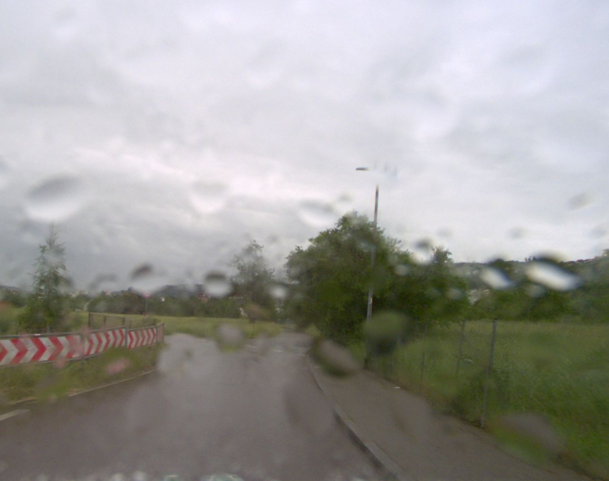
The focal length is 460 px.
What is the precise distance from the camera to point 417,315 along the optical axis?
21.2 meters

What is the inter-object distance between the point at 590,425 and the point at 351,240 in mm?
16216

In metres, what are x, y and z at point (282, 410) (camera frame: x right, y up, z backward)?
(-0.37, -2.81, -7.59)

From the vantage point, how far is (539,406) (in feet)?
23.4

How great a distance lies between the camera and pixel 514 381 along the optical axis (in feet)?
25.6

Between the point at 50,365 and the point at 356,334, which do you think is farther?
the point at 356,334

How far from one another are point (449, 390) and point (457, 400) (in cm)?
21

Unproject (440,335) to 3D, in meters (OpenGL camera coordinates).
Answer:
(5.32, -3.89, -20.15)

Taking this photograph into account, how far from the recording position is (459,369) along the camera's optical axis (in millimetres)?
8134

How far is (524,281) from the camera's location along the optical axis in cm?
5853

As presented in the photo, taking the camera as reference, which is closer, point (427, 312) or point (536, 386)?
point (536, 386)

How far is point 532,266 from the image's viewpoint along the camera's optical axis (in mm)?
58905

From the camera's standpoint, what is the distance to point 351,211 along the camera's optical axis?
22.2 m

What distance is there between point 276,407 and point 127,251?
91.8 ft

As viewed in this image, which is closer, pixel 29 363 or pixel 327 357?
pixel 29 363

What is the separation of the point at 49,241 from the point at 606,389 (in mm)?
21726

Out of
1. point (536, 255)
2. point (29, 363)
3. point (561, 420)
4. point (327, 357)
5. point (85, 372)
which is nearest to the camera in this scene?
point (561, 420)

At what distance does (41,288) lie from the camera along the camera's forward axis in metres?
20.4

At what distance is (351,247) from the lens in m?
23.9

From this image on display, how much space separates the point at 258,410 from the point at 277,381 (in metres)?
4.14

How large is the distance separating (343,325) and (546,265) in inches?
1699

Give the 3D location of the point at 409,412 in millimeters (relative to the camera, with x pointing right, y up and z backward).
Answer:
(1601, -2680, -7501)

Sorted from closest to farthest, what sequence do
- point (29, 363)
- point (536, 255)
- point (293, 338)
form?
point (29, 363), point (293, 338), point (536, 255)
